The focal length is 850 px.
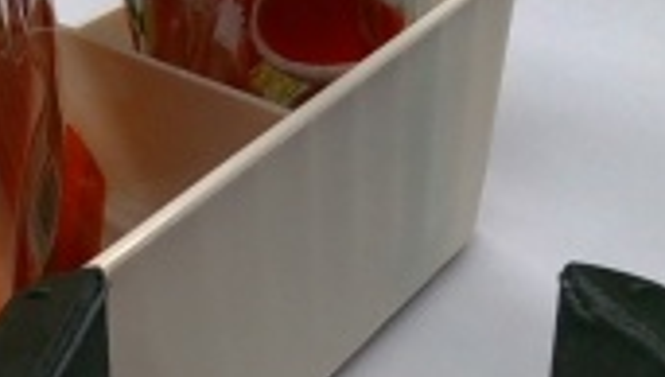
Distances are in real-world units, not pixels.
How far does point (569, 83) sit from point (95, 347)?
0.880ft

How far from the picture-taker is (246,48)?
21.7cm

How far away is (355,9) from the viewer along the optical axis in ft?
0.608

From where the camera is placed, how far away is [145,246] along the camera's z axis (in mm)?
128

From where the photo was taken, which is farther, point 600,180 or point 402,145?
point 600,180

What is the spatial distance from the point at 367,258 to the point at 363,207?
1.7cm

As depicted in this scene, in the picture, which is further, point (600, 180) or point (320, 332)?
point (600, 180)

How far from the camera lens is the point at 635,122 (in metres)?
0.302

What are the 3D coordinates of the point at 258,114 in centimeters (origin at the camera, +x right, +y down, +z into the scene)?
(-1.8, -1.8, 21.0)

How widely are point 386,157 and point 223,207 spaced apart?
5.3 cm

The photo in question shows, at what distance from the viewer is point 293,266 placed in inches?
6.64

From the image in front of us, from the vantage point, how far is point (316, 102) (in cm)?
15.5

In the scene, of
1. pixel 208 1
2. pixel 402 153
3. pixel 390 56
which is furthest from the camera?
pixel 208 1

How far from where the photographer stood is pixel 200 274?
0.143 metres

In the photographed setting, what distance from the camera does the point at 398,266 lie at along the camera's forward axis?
212 mm

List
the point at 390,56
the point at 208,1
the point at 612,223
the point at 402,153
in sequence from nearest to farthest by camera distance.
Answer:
the point at 390,56 < the point at 402,153 < the point at 208,1 < the point at 612,223

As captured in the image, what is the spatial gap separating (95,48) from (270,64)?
6.2 cm

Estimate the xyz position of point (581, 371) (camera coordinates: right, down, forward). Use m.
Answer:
(0.027, 0.020, 0.092)

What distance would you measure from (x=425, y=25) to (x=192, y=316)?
7.5 cm

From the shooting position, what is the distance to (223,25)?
223mm

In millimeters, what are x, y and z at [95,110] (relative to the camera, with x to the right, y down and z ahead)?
(-73, -24, 257)

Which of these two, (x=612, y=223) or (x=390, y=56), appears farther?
(x=612, y=223)

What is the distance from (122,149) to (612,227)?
149 mm
